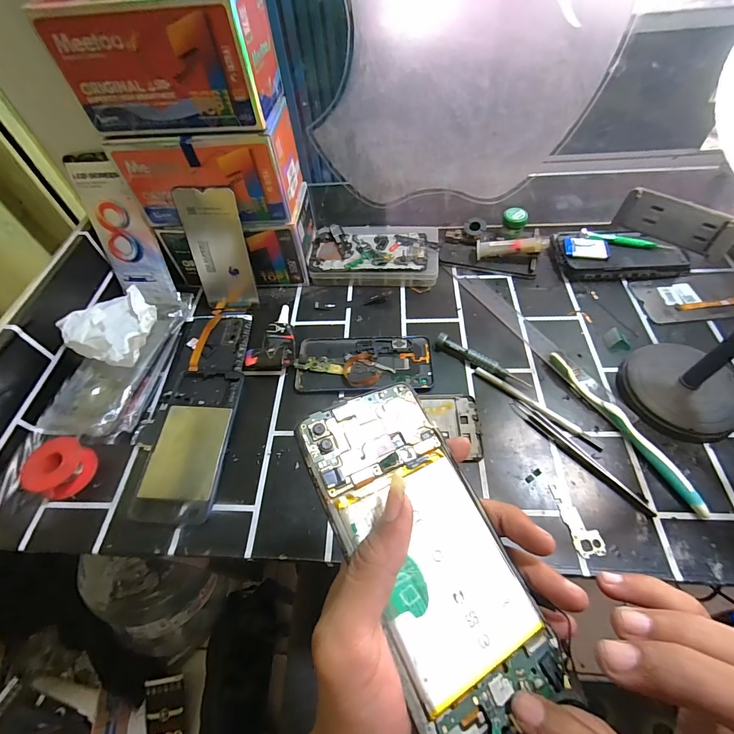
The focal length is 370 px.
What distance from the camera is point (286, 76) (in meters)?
0.400

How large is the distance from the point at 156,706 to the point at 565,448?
106.0cm

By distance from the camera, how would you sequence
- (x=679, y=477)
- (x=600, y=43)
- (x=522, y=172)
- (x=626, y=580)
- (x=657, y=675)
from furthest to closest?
(x=522, y=172) → (x=600, y=43) → (x=679, y=477) → (x=626, y=580) → (x=657, y=675)

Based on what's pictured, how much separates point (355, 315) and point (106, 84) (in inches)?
12.83

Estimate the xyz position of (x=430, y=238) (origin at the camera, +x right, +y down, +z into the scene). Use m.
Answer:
(0.087, -0.175, 0.512)

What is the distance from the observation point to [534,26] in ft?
1.221

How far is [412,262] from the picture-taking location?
481 millimetres

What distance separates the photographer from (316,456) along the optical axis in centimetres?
18.3

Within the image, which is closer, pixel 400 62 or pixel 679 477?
pixel 679 477

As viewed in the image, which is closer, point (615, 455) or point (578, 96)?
point (615, 455)

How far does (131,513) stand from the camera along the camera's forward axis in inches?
13.67

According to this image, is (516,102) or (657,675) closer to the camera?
(657,675)

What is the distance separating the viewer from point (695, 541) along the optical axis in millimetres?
311

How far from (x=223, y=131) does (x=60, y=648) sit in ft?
3.677

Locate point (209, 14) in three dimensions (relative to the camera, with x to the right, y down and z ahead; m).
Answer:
(-0.124, -0.278, 0.294)

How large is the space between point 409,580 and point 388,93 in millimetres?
472

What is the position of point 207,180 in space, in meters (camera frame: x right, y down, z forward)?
(-0.171, -0.200, 0.400)

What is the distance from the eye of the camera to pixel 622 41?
36.5 centimetres

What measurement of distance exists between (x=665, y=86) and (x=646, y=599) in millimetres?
477

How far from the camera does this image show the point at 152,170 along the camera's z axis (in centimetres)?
39.6

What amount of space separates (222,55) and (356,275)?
252mm

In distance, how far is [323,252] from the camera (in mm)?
509

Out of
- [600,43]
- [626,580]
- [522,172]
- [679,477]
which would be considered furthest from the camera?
[522,172]
